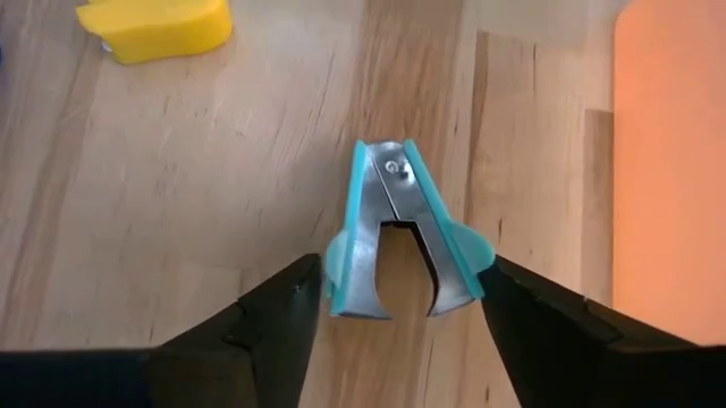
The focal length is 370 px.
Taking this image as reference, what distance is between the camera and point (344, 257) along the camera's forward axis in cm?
9.5

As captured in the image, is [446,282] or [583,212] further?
[583,212]

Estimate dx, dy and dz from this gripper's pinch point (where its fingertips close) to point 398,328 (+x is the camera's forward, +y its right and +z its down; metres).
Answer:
(0.012, -0.001, 0.022)

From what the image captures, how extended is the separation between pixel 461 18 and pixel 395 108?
0.046 metres

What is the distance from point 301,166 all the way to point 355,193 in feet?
0.092

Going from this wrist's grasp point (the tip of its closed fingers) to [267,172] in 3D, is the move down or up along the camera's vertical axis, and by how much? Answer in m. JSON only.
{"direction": "up", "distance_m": 0.029}

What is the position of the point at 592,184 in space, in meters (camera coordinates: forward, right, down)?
(0.141, 0.086, -0.008)

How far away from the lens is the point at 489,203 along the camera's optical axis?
13.2 centimetres

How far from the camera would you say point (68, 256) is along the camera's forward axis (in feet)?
0.350

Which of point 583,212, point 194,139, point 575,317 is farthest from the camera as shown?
point 583,212

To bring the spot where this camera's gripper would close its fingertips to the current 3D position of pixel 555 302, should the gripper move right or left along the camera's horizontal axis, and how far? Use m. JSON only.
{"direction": "right", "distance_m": 0.027}

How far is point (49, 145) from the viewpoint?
11.0 centimetres

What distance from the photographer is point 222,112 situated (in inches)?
4.72

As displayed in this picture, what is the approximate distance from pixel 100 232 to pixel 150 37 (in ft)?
0.196

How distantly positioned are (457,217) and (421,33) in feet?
0.228

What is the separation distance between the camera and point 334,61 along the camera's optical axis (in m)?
0.129

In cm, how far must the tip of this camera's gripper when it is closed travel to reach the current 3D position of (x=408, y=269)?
1.6

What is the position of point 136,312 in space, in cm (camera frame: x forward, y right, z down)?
(10.8, -6.9, 3.2)

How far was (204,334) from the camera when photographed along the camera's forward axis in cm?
6.1

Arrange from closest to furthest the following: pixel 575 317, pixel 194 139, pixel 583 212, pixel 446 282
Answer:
1. pixel 575 317
2. pixel 446 282
3. pixel 194 139
4. pixel 583 212

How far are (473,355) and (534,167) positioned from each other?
0.072m

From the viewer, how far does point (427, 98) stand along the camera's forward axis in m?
0.133

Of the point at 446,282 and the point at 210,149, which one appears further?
the point at 210,149

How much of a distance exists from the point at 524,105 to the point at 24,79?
0.167 metres

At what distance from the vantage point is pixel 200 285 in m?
0.112

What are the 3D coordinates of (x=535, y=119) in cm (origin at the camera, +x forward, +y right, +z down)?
(14.0, 6.4, -3.2)

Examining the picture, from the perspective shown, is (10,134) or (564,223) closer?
(10,134)
